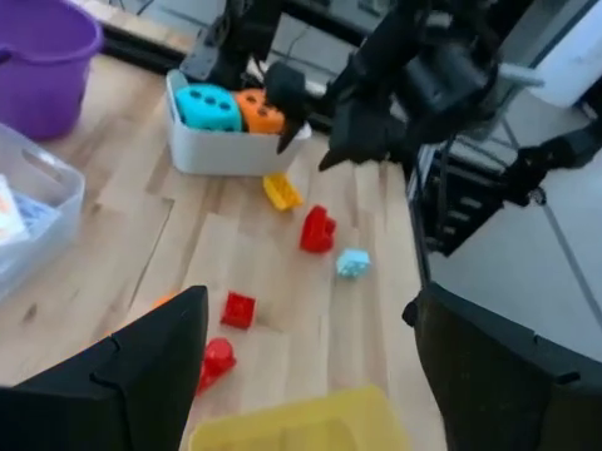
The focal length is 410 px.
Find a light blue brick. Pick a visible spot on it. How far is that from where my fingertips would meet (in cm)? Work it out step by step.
Where the fingertips would meet: pixel (310, 300), depth ~ 11.0 cm
Light blue brick: pixel (353, 262), depth ~ 52.4 cm
Forward = object depth - fingertip depth = 52.4 - 11.0 = 41.4 cm
Right of the fingertips ~ 9.3 cm
Down from the fingertips ~ 2.3 cm
Distance = sqrt(forward**2 + right**2 + down**2) = sqrt(41.4**2 + 9.3**2 + 2.3**2) = 42.5 cm
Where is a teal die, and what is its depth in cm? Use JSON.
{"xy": [207, 107], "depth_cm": 54.7}
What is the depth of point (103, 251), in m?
0.451
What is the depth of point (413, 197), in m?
0.708
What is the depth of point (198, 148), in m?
0.533
